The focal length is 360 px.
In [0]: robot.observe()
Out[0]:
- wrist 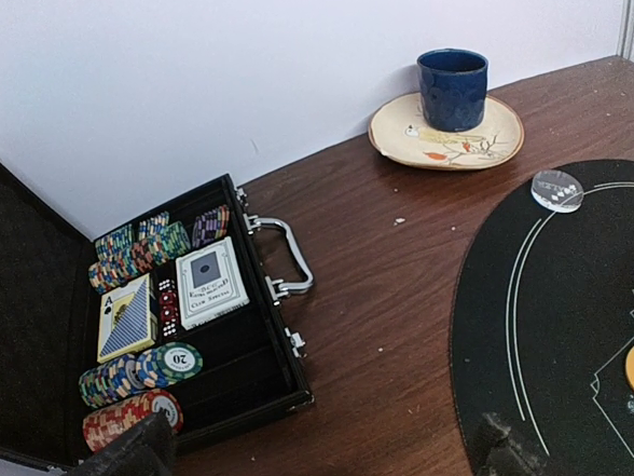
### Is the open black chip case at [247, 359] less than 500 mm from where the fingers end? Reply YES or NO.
YES

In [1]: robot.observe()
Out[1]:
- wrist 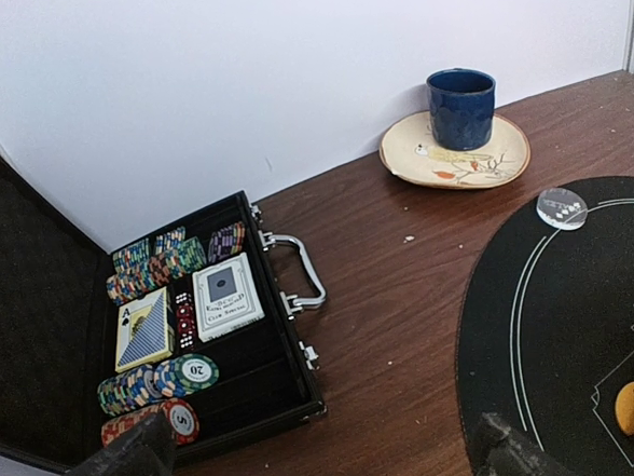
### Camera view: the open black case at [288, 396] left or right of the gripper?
Left

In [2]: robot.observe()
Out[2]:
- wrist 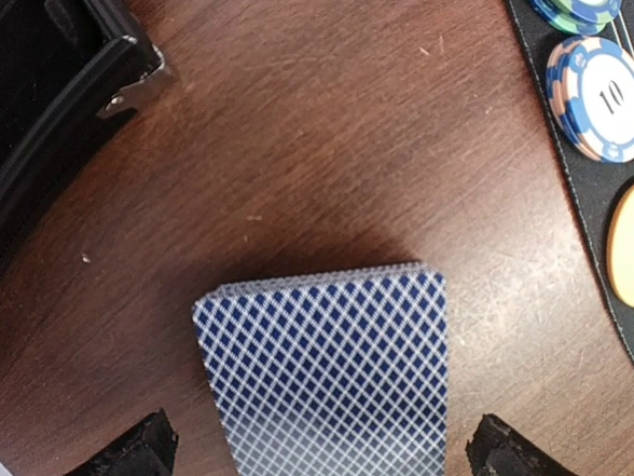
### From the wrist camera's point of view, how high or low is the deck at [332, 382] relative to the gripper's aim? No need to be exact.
21 mm up

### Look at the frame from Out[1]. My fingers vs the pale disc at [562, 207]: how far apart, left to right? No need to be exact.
264 mm right

